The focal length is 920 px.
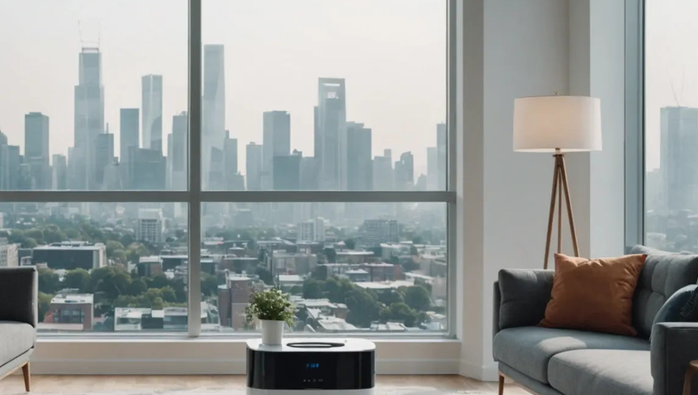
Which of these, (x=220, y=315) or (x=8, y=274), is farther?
(x=220, y=315)

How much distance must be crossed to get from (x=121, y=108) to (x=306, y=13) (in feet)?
4.65

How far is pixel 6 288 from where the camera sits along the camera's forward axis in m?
5.13

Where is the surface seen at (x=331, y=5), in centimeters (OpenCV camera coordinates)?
(-13, -131, 636)

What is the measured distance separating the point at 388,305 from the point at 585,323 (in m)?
1.77

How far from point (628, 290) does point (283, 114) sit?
8.50 ft

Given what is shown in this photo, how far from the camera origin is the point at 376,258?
6366mm

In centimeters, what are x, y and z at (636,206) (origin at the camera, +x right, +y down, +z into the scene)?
(175, 5, 585)

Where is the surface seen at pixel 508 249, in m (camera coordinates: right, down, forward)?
(1.02, 0.34, 6.10)

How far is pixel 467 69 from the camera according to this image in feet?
20.2

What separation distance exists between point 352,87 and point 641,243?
210 centimetres

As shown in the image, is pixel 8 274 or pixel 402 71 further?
pixel 402 71

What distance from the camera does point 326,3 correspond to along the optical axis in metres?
6.36

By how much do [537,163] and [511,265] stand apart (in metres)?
0.68

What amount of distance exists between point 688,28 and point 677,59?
0.19m

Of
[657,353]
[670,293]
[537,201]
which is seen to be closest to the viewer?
[657,353]

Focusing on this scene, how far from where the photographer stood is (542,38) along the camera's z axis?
617 cm

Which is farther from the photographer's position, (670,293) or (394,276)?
(394,276)

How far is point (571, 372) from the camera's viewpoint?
4.02m

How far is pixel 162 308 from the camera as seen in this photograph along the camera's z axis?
244 inches

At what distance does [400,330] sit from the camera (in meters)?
6.37

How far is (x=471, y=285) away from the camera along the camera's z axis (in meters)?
6.14

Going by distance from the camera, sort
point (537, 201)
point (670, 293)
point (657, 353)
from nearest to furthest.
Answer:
point (657, 353) → point (670, 293) → point (537, 201)
